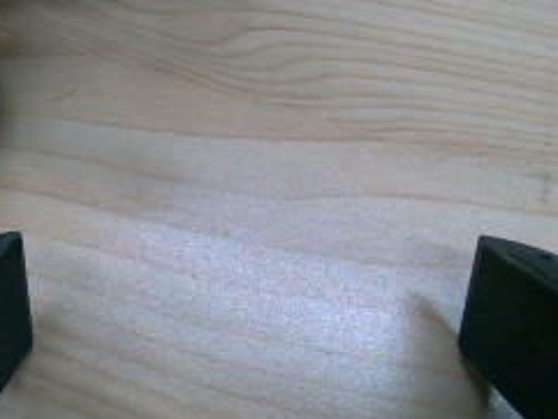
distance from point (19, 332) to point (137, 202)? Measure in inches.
2.5in

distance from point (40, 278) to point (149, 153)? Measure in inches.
2.0in

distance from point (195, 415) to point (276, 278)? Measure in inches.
1.6in

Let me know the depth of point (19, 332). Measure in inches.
3.4in

